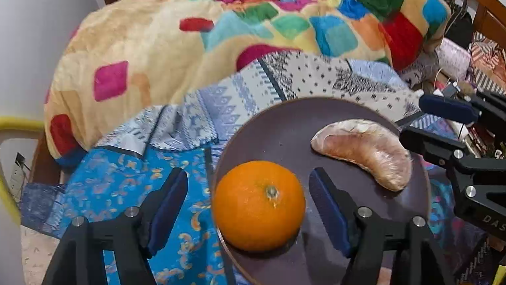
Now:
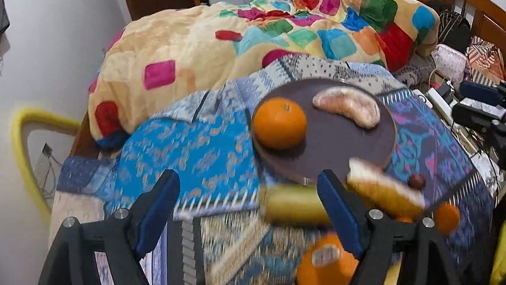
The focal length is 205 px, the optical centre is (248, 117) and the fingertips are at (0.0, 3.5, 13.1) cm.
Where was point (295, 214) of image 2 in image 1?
out of view
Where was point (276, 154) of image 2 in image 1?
[249, 256]
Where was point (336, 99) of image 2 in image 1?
[350, 140]
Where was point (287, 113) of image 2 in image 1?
[270, 203]
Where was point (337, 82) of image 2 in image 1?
[346, 104]
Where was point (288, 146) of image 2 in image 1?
[269, 248]
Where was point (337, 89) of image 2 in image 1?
[351, 124]
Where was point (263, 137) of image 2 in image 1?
[227, 236]
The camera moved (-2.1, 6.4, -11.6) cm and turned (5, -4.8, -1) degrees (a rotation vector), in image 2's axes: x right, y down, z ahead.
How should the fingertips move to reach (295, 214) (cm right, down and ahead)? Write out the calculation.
Match in image 1: out of view, so can't triangulate
Estimated depth ≈ 16.7 cm
Right of the camera ≈ 4.2 cm
Down from the camera ≈ 8.8 cm
From the fingertips = (right, down, depth) - fingertips = (4.2, 8.8, 16.7) - (0.0, 3.5, 13.1) = (4.2, 5.3, 3.6) cm
If I closed now, would that point be between the fingertips? no
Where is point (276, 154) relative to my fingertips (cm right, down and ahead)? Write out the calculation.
Match in image 1: (249, 256)
Lens distortion: too large to triangulate
Estimated depth ≈ 23.3 cm
Right of the camera = (x - centre x) * depth / focal length = (276 - 248) * 23.3 / 205 = 3.2 cm
Down from the camera = (y - centre y) * depth / focal length = (154 - 117) * 23.3 / 205 = 4.2 cm
From the fingertips = (right, down, depth) - fingertips = (3.2, 4.2, 23.3) - (0.0, 3.5, 13.1) = (3.2, 0.7, 10.2) cm
If I closed now, would that point be between the fingertips? no
